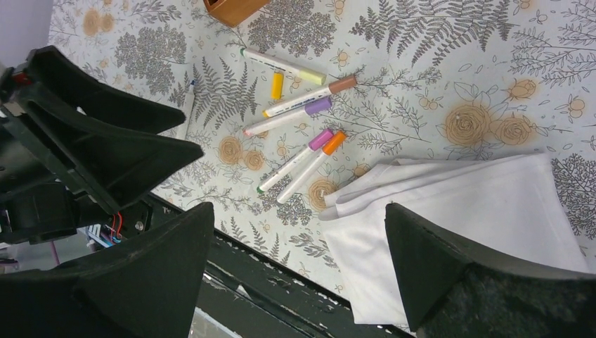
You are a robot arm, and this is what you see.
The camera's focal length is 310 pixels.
To avoid the pen @ <321, 105>, the gripper should sidestep left.
In the image, the sideways direction toward the purple cap @ <317, 142> for the gripper is right.
to line up with the gripper, the orange cap @ <336, 141> should go in the frame to the left.
